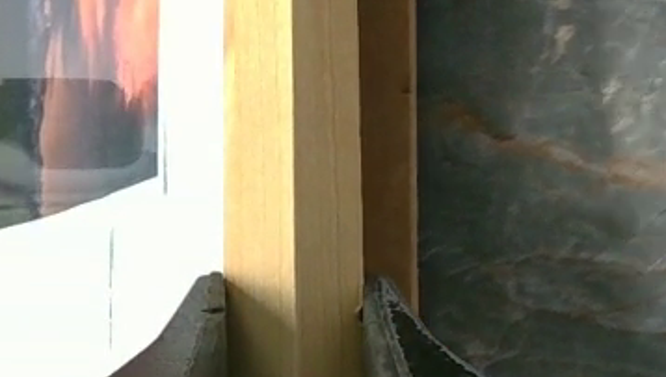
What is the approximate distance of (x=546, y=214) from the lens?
169mm

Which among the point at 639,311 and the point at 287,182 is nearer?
the point at 287,182

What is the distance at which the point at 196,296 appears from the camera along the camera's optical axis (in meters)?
0.127

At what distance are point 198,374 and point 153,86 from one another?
142 mm

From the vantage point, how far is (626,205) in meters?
0.158

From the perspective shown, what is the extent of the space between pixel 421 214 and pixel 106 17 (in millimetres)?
125

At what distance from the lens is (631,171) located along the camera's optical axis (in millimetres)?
158

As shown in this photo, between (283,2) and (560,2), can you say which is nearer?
(283,2)

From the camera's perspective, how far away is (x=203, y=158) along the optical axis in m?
0.201

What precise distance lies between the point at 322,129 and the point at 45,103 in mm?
180

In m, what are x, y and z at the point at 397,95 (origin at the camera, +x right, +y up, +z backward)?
(0.013, 0.020, -0.173)

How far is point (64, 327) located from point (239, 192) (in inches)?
5.62

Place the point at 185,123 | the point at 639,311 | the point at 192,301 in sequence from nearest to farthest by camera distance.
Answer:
the point at 192,301, the point at 639,311, the point at 185,123

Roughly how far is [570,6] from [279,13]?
0.068 meters

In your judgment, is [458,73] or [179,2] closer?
[458,73]

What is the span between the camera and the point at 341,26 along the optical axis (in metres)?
0.139

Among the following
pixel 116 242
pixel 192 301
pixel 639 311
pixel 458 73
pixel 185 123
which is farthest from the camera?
pixel 116 242

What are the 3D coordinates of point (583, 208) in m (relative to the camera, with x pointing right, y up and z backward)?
(0.050, -0.004, -0.164)

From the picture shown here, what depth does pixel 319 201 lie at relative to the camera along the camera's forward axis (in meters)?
0.130

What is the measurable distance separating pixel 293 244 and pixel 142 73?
123mm

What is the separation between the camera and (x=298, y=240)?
0.127 m

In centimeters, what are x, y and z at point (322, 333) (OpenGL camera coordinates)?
(-0.2, -2.3, -12.6)

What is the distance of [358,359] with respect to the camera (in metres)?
0.130
